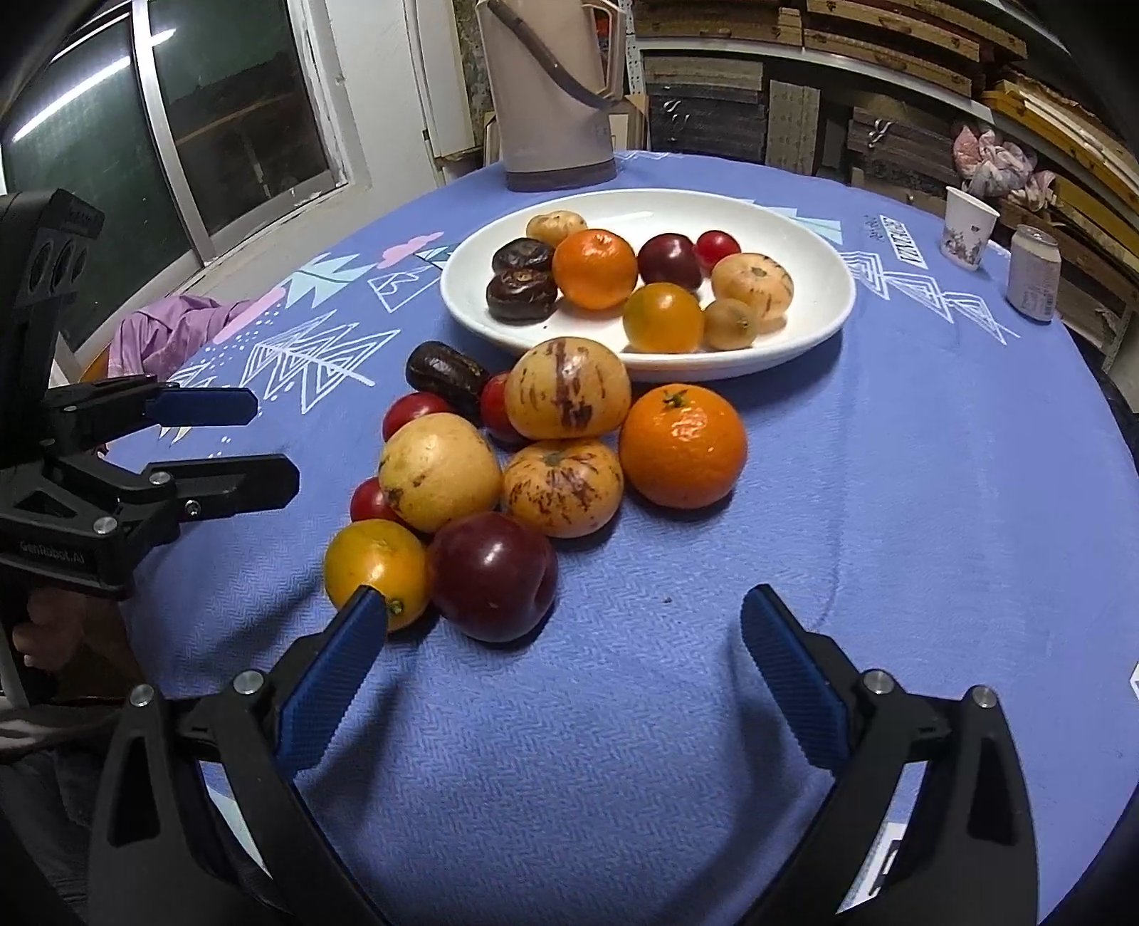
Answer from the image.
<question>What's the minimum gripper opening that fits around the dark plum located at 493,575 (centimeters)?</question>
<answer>3.7</answer>
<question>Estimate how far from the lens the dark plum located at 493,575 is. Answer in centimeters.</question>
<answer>11.4</answer>
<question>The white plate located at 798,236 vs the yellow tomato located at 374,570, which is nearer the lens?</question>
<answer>yellow tomato</answer>
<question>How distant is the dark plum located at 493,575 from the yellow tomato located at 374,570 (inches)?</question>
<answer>1.5</answer>
